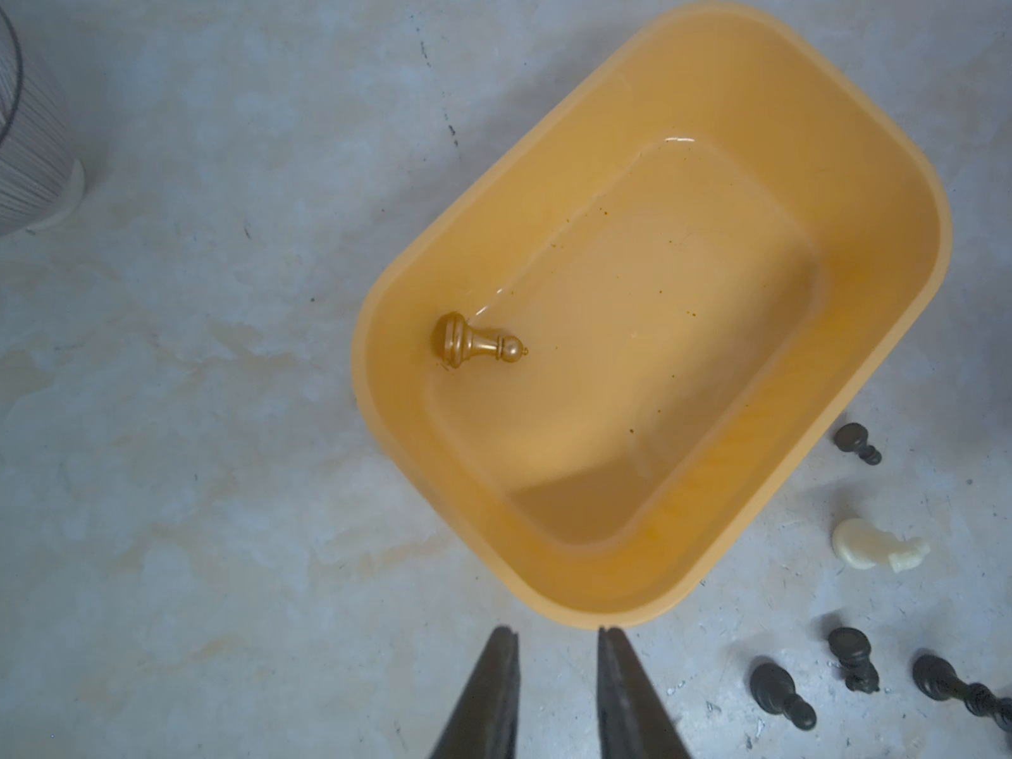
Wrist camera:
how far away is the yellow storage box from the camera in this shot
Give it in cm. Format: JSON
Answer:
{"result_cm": 20}
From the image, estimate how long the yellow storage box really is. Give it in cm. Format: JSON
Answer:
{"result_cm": 24}
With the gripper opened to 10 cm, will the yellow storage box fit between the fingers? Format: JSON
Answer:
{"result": false}
